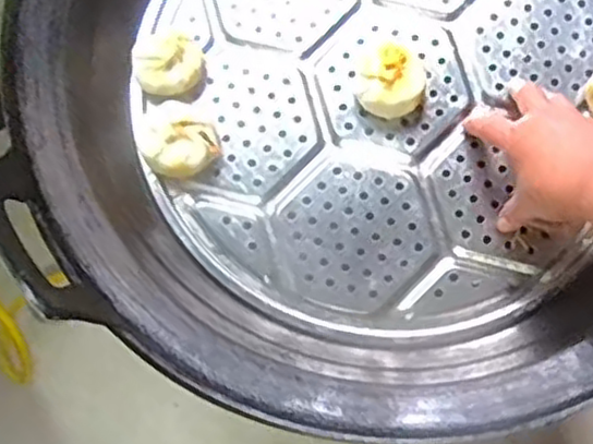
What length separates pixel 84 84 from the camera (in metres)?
0.630

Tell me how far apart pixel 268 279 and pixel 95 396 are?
692 mm

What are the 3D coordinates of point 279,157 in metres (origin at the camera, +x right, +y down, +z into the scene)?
(-0.014, -0.055, 0.668)

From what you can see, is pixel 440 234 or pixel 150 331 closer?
pixel 150 331

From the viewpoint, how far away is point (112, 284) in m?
0.563

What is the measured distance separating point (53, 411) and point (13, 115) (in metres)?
0.764

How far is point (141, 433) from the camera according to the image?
1.230 metres

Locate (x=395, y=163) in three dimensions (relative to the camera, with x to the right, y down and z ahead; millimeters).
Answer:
(84, -50, 662)

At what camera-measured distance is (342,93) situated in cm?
67.8

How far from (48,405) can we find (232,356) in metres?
0.785

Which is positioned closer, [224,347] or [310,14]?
[224,347]

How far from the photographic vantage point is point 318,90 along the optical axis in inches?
26.83

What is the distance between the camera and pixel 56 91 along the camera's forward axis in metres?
0.606

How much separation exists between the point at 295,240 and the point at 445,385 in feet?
0.586

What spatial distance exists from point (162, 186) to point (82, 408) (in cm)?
69.1

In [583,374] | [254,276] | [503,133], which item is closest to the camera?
[583,374]

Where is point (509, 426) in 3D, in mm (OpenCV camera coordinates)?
(145, 139, 521)

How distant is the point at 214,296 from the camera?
0.617m

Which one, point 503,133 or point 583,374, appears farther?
point 503,133

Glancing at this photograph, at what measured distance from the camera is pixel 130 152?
0.655 meters

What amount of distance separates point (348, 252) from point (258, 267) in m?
0.076

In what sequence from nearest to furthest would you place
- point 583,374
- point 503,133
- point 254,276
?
point 583,374
point 503,133
point 254,276

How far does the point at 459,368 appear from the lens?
1.869ft
